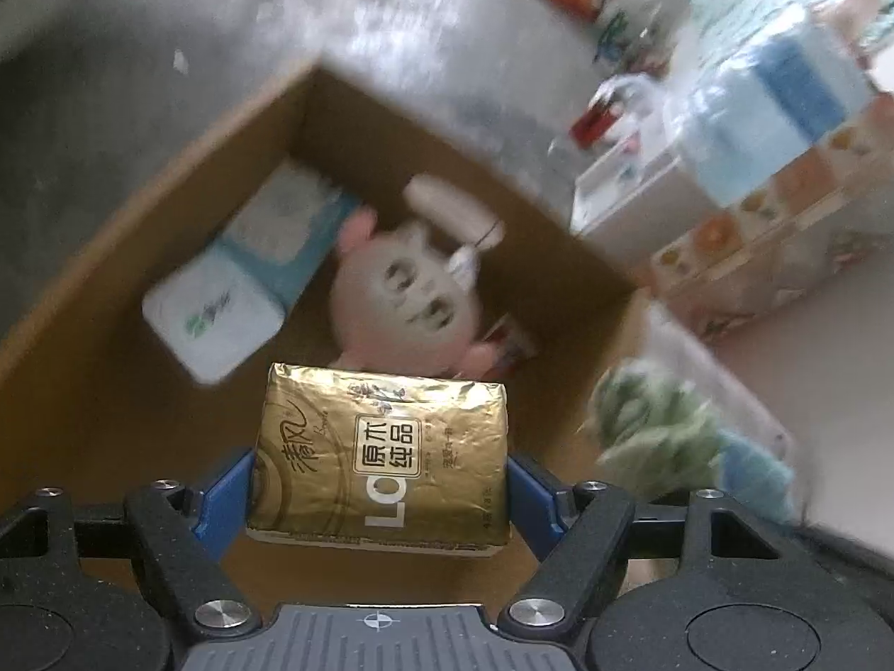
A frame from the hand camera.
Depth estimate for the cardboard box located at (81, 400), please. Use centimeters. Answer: Around 25.6 cm
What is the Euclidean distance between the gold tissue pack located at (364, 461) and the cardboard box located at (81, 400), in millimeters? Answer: Around 213 mm
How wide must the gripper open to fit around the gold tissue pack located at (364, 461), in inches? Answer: Around 1.6 in
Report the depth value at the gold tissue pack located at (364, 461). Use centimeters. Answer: Around 11.6 cm
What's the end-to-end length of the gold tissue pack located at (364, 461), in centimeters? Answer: Around 5.6 cm
